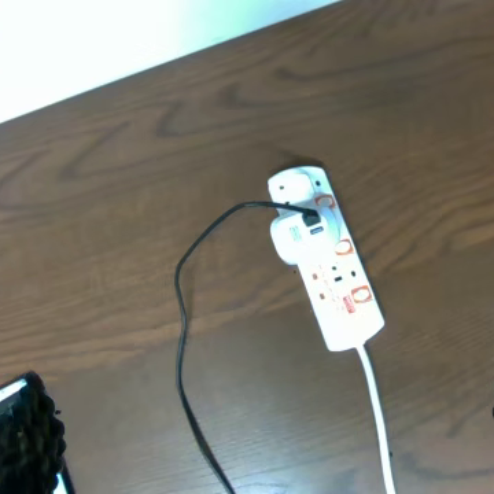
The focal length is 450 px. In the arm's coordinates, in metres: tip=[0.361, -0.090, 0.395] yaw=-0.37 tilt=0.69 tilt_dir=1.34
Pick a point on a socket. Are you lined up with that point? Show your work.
Socket: pixel (328, 265)
Going straight down, the gripper lands at: (305, 372)
Error right in the picture: about 0.027 m
Error up in the picture: about 0.111 m
Picture right, in the arm's axes = (cos(yaw), sin(yaw)) = (cos(-0.37), sin(-0.37)) = (0.932, -0.362)
Picture up, in the arm's axes = (-sin(yaw), cos(yaw)) = (0.362, 0.932)
Move = error right * picture right + error up * picture up = 0.027 * (0.932, -0.362) + 0.111 * (0.362, 0.932) = (0.065, 0.094) m
New position = tip + move = (0.361, -0.090) + (0.065, 0.094) = (0.426, 0.004) m
Length of the move = sqrt(0.065^2 + 0.094^2) = 0.114 m
Lined up (within 0.02 m)? 0.114 >= 0.02, so no
